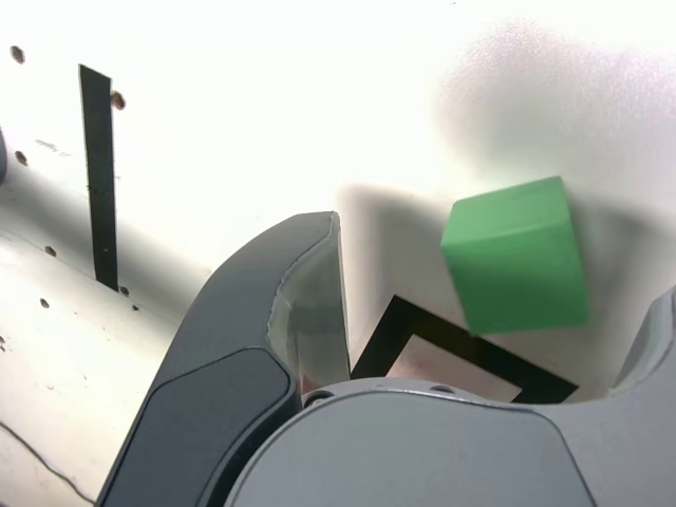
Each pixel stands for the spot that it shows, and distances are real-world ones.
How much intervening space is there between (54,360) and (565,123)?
0.444 m

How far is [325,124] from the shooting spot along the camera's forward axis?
0.175 metres

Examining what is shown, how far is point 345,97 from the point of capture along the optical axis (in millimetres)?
166

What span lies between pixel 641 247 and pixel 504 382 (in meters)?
0.093

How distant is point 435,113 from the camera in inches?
6.18

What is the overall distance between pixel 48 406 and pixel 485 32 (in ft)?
1.736

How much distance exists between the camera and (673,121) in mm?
132

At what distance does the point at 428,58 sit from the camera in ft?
0.488

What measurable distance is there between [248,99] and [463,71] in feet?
0.300

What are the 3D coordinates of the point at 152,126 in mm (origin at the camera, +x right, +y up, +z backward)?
(-93, 65, -209)

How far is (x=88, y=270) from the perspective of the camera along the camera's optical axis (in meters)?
0.291

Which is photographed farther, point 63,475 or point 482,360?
point 63,475

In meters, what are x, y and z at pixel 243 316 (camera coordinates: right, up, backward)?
(-0.018, -0.012, -0.083)

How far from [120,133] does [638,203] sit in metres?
0.239

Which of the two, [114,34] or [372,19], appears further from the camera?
[114,34]

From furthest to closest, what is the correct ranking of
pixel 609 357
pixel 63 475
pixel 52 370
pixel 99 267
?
pixel 63 475
pixel 52 370
pixel 99 267
pixel 609 357

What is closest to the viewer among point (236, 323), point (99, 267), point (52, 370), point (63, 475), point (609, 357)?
point (236, 323)

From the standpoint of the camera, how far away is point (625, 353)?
0.582 ft

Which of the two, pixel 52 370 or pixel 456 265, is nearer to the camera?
pixel 456 265

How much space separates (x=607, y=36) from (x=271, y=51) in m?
0.119

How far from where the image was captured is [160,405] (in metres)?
0.068

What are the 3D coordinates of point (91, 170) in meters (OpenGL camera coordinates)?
(-0.143, 0.049, -0.240)

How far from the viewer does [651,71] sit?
128 millimetres
